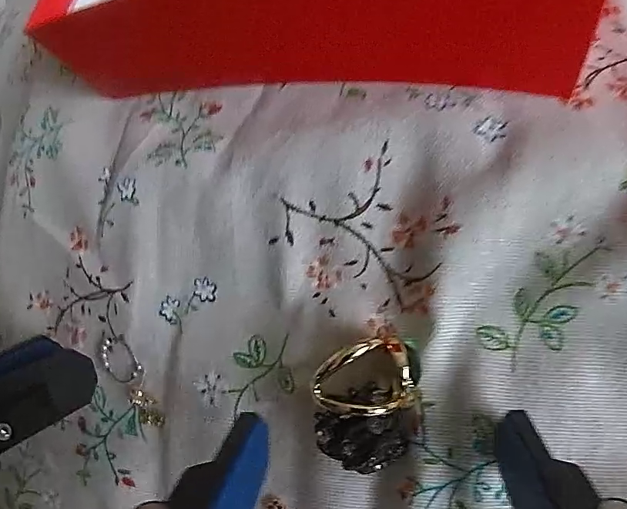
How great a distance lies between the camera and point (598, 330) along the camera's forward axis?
0.355 feet

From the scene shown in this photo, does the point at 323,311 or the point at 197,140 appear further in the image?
the point at 197,140

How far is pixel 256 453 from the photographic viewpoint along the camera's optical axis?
0.103 meters

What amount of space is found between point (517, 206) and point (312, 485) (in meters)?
0.099

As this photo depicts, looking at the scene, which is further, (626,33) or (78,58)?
(78,58)

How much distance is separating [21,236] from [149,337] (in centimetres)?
8.7

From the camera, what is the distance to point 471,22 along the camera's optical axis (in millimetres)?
106

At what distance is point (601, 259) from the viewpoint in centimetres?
11.0

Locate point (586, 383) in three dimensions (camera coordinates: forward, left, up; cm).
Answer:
(10.7, -7.2, -3.4)

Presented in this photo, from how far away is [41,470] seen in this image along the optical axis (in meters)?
0.156

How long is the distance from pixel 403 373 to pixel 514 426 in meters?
0.033

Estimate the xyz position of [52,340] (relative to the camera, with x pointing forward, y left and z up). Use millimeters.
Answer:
(152, 96, -28)

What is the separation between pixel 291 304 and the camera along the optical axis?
5.52 inches

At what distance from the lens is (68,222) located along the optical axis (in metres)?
0.174

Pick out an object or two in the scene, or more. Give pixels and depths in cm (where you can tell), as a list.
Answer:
- red box [336,27]: 12.1 cm
- gold ring [367,377]
- dark ornament [363,442]: 11.3 cm

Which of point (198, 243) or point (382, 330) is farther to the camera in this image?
point (198, 243)

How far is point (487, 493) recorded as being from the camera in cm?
11.0

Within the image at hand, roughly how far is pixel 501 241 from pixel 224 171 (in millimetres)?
89
